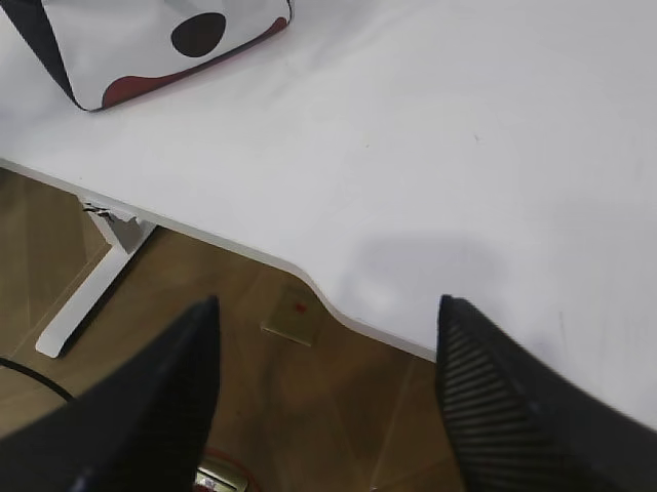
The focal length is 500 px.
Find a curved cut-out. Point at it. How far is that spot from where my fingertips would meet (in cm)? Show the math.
Where the fingertips would meet: pixel (326, 332), depth ~ 12.1 cm
Curved cut-out: pixel (197, 36), depth ~ 46.5 cm
Ahead = object depth - fingertip depth = 46.5 - 12.1 = 34.4 cm
Right of the fingertips ~ -12.1 cm
Down from the fingertips ~ -20.1 cm
Total distance = sqrt(ahead**2 + right**2 + down**2) = sqrt(34.4**2 + (-12.1)**2 + (-20.1)**2) = 41.6 cm
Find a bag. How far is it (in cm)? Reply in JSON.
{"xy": [110, 51], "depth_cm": 43.2}
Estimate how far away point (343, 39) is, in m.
0.52
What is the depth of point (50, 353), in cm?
115.0
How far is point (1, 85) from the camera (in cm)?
48.6
